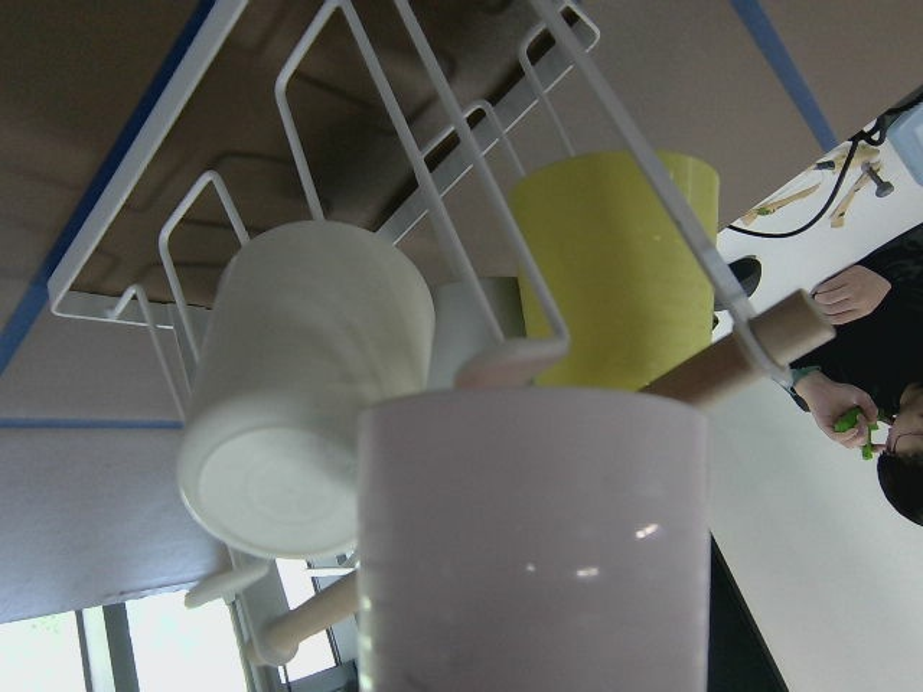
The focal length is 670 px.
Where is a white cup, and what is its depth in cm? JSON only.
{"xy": [302, 405], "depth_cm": 15.0}
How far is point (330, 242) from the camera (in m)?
0.198
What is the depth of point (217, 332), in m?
0.180
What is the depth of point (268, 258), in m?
0.196
